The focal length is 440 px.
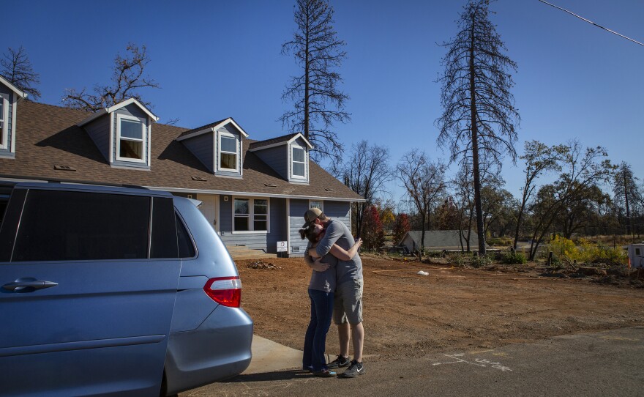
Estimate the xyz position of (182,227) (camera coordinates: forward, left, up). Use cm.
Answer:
(339, 108, -22)

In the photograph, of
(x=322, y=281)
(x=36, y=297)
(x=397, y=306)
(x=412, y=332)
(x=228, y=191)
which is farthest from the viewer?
(x=228, y=191)

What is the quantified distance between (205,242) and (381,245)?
4372 centimetres

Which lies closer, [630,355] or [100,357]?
[100,357]

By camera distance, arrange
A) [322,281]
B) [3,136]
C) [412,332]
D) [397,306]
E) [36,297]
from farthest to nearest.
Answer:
[3,136] > [397,306] > [412,332] > [322,281] > [36,297]

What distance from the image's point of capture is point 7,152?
13062 millimetres

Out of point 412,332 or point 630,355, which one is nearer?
point 630,355

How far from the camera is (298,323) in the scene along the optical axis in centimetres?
740

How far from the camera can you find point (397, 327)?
7.20 meters

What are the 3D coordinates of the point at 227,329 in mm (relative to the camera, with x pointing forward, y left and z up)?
(3287, 711, -986)

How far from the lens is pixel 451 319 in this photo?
26.1 ft

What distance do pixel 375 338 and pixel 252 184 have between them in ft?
43.1

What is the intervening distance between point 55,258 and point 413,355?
4353mm

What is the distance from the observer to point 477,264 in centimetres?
1978

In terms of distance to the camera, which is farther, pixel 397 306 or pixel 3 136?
pixel 3 136

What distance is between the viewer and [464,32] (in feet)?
81.1

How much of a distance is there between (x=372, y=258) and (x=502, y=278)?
8.65 metres

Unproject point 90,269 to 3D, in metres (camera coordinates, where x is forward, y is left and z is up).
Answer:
(2.89, 1.53, -0.47)

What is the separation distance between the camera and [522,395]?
4129 mm

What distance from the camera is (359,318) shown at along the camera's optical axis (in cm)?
473

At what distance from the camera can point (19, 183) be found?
9.88 feet

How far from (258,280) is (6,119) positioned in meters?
9.02

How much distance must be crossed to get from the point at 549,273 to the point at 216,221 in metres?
12.8
